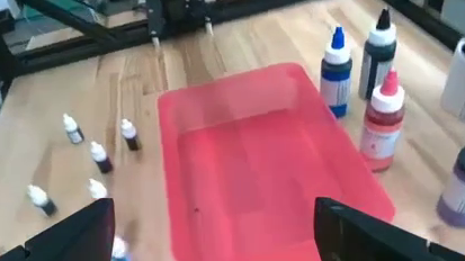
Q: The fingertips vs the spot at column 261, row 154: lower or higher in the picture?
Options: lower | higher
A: lower
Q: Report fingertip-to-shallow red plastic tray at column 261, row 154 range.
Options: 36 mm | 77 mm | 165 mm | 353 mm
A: 353 mm
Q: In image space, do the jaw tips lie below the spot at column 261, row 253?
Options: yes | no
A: no
